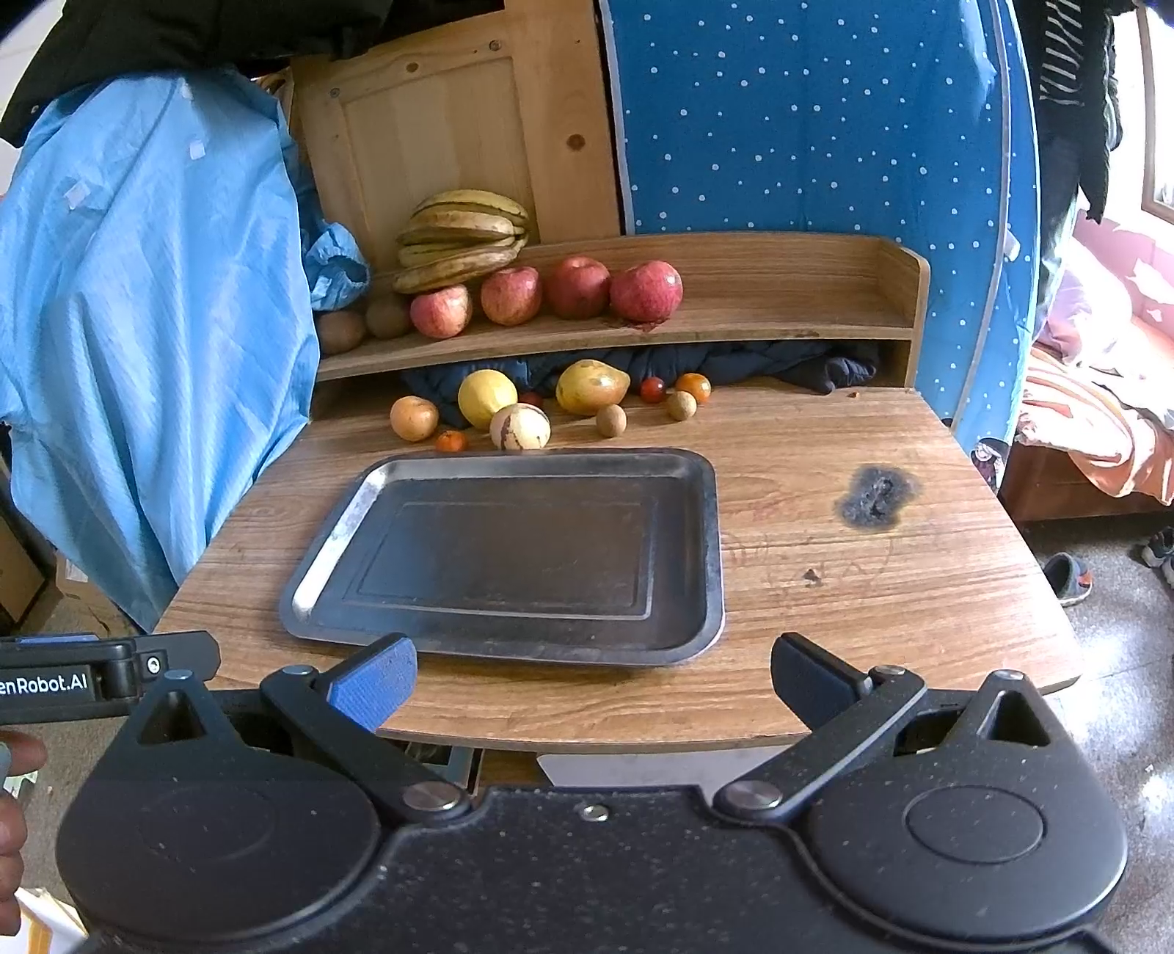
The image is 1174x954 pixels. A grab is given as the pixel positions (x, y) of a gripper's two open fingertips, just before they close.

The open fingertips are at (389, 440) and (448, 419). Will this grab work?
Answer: Yes

